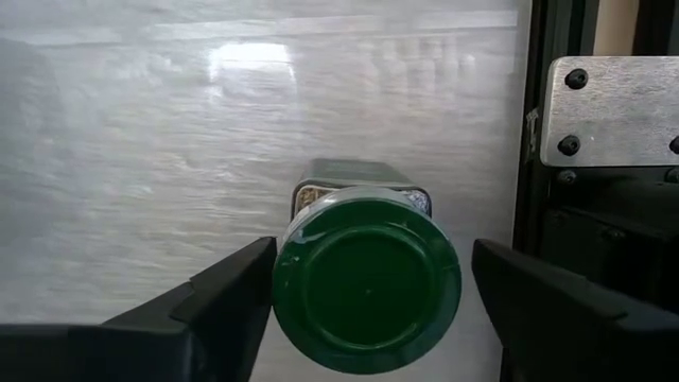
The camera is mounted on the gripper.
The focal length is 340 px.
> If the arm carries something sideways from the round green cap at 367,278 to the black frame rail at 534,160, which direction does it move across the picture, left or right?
Right
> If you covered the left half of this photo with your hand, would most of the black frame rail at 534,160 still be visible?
Yes
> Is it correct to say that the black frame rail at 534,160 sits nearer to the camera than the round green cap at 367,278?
No
